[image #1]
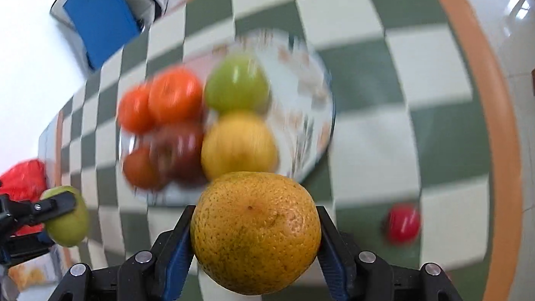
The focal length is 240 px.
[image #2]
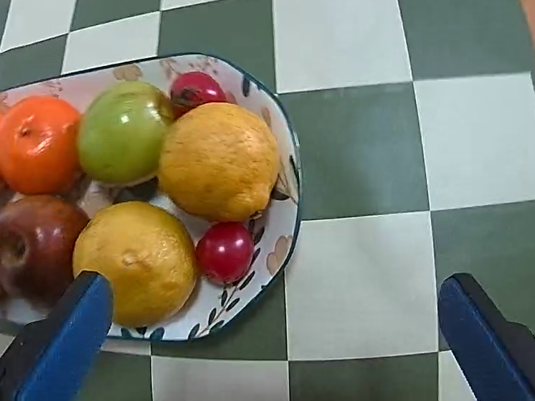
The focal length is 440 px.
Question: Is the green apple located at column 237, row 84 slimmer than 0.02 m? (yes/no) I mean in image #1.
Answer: No

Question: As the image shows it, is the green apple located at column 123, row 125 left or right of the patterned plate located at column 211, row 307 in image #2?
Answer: Left

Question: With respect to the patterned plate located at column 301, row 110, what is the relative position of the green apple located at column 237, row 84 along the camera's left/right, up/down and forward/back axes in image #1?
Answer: 0.056 m left, 0.018 m up, 0.018 m back

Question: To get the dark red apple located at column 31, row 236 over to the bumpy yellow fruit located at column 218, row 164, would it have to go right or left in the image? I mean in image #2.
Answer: Right

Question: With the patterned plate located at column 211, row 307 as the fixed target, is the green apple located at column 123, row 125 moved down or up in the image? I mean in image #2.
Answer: Down

